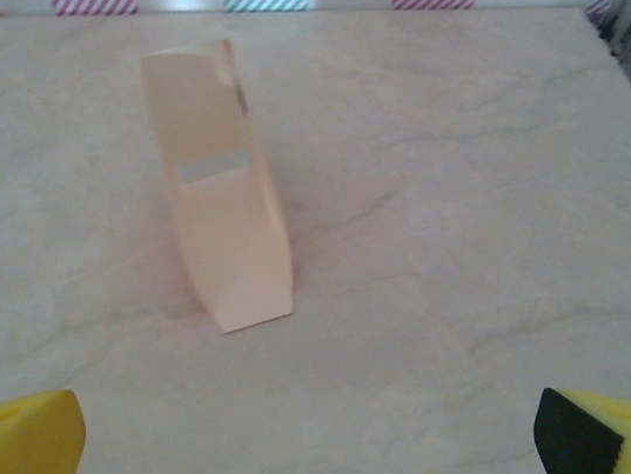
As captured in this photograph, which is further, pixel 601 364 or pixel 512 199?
pixel 512 199

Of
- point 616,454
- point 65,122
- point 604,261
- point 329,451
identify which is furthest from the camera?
point 65,122

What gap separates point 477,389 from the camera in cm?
27.0

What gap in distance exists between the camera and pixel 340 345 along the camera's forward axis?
0.925 feet

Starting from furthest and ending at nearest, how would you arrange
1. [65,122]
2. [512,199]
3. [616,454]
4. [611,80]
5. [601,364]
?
1. [611,80]
2. [65,122]
3. [512,199]
4. [601,364]
5. [616,454]

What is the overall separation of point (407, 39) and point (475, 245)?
0.794ft

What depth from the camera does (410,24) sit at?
0.473 m

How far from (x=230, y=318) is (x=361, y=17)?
35.1 centimetres

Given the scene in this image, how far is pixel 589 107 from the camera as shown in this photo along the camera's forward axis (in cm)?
41.1

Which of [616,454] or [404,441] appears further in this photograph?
[404,441]

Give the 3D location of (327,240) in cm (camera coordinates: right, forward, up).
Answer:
(0.8, 32.4, -0.2)

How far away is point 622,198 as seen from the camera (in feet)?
1.165

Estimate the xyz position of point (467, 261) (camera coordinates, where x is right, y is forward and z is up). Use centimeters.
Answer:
(10.4, 31.8, -1.7)

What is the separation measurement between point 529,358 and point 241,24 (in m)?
0.398

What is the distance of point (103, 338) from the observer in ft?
0.914

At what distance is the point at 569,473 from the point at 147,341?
246 millimetres

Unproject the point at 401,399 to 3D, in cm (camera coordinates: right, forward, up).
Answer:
(4.9, 26.6, -9.3)

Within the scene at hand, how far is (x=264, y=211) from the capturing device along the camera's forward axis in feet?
1.079

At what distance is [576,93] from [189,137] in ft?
1.142

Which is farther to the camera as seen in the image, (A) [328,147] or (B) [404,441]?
(A) [328,147]

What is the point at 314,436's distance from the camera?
0.828 feet

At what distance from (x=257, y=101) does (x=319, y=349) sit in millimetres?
228

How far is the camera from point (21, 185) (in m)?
0.342
